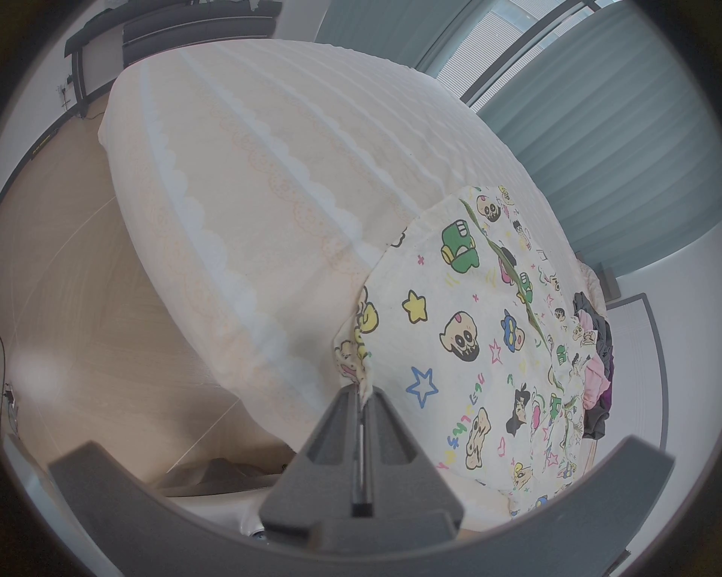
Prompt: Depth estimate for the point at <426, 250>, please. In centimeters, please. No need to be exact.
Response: 14 centimeters

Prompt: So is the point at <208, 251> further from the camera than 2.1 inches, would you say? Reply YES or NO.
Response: YES

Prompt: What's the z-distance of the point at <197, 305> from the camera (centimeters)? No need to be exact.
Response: 9 centimeters

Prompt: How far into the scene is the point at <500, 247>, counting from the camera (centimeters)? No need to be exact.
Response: 22 centimeters

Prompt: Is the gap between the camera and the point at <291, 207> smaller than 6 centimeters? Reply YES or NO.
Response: NO

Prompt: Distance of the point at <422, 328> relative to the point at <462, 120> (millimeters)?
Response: 749 millimeters

